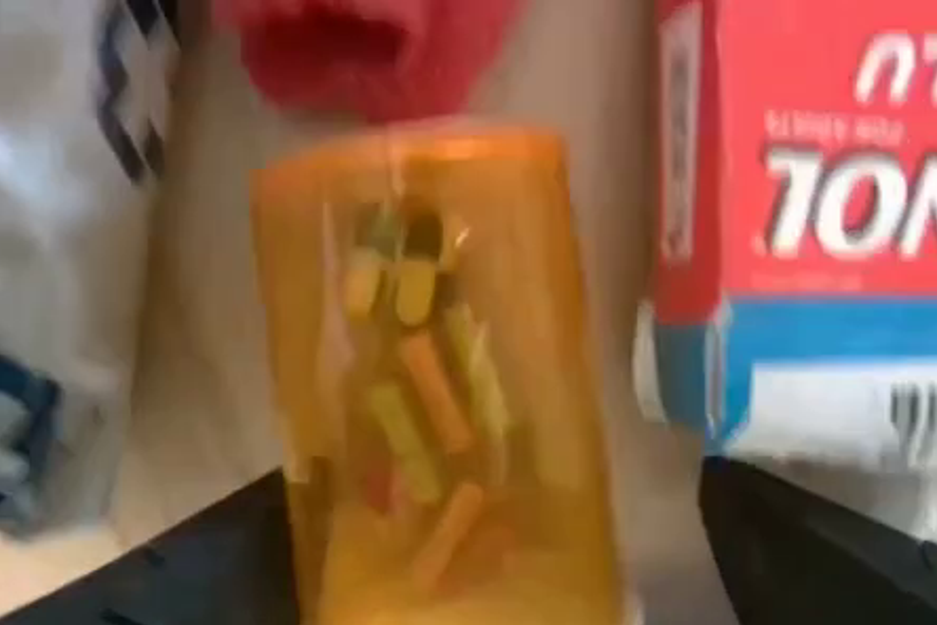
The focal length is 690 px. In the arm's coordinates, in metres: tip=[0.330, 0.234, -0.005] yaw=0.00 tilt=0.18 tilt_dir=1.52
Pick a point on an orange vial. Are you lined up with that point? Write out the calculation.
Orange vial: pixel (435, 402)
Spot straight below the gripper: (533, 497)
Gap right in the picture ~ -0.014 m
Gap up in the picture ~ 0.022 m
Picture right, in the arm's axes = (cos(yaw), sin(yaw)) = (cos(0.00), sin(0.00)) = (1.000, 0.000)
Picture up, in the arm's axes = (-sin(yaw), cos(yaw)) = (0.000, 1.000)
Move = gap right * picture right + gap up * picture up = -0.014 * (1.000, 0.000) + 0.022 * (0.000, 1.000) = (-0.014, 0.022) m
New position = tip + move = (0.330, 0.234) + (-0.014, 0.022) = (0.316, 0.256) m
Distance to move = sqrt((-0.014)**2 + 0.022**2) = 0.026 m
Lined up (within 0.02 m)? 0.026 >= 0.02, so no
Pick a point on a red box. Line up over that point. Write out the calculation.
Red box: pixel (910, 191)
Spot straight below the gripper: (533, 497)
Gap right in the picture ~ 0.040 m
Gap up in the picture ~ 0.045 m
Picture right, in the arm's axes = (cos(yaw), sin(yaw)) = (cos(0.00), sin(0.00)) = (1.000, 0.000)
Picture up, in the arm's axes = (-sin(yaw), cos(yaw)) = (0.000, 1.000)
Move = gap right * picture right + gap up * picture up = 0.040 * (1.000, 0.000) + 0.045 * (0.000, 1.000) = (0.040, 0.045) m
New position = tip + move = (0.330, 0.234) + (0.040, 0.045) = (0.370, 0.279) m
Distance to move = sqrt(0.040**2 + 0.045**2) = 0.060 m
Lined up already (within 0.02 m)? 0.060 >= 0.02, so no
